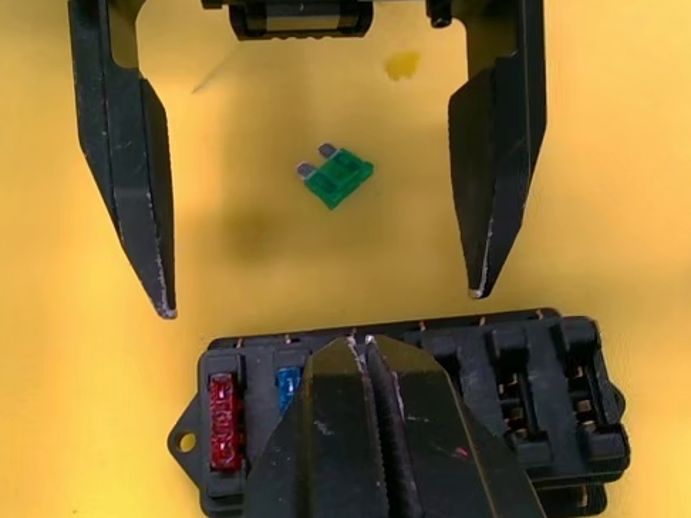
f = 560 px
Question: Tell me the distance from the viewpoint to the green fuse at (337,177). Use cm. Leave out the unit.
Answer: 16.9

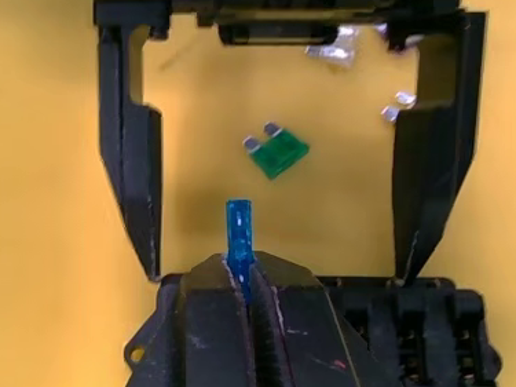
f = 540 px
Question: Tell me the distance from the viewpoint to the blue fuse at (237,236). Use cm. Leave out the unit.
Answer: 10.2

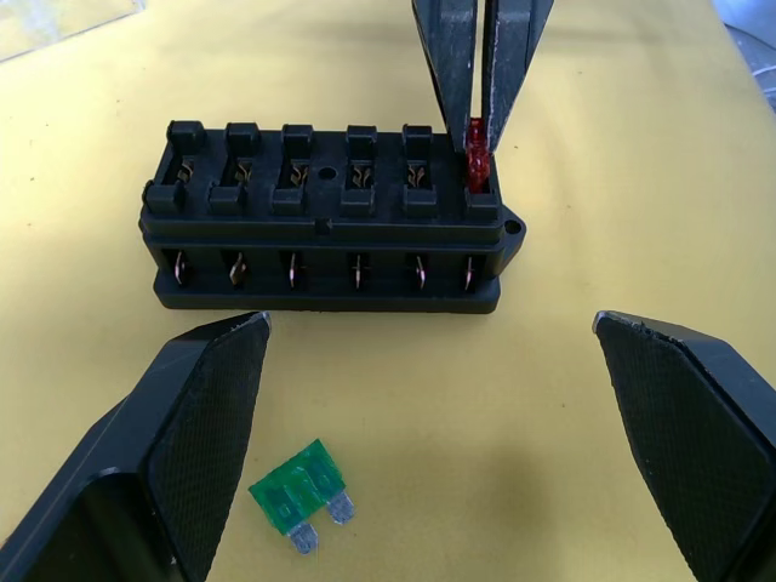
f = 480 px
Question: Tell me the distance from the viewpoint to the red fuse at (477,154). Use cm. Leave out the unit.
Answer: 12.1

